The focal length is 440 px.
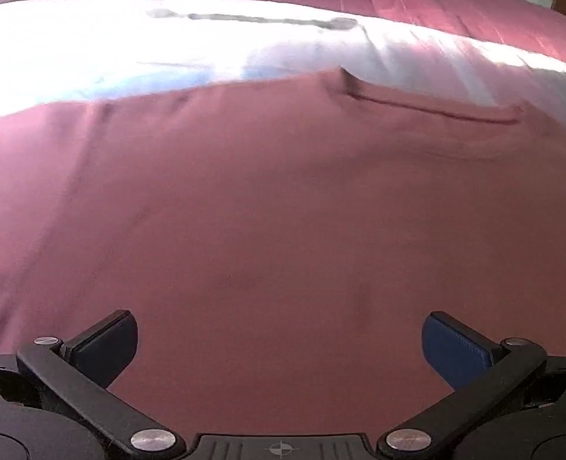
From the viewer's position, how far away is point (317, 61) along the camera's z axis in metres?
0.41

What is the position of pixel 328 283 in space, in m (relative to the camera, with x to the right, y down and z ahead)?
(0.023, 0.027, 0.224)

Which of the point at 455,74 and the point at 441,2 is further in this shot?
the point at 441,2

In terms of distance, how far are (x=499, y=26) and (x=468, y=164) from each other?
1.36m

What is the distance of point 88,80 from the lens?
0.36 metres

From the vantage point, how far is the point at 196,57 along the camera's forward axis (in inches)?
15.52

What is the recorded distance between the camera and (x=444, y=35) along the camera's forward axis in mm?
508

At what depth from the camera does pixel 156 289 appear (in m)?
0.21

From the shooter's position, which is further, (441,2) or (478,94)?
(441,2)

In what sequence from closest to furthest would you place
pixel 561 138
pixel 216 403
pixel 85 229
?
pixel 216 403
pixel 85 229
pixel 561 138

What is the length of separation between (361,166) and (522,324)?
143 millimetres

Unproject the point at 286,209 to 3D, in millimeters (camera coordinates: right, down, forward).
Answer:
(2, -12, 256)

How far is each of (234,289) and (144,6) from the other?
450 mm

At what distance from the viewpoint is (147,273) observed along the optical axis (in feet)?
0.71

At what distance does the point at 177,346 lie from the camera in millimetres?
193

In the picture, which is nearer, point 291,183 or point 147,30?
point 291,183

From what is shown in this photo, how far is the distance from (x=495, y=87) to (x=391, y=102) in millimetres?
152

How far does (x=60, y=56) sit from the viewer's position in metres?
0.39

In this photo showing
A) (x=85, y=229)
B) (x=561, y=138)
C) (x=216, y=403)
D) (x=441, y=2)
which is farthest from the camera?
(x=441, y=2)

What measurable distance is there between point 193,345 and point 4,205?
15.5cm

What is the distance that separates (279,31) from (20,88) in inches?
10.86

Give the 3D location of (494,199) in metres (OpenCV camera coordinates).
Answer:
(0.145, -0.020, 0.281)

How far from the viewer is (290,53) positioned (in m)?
0.42
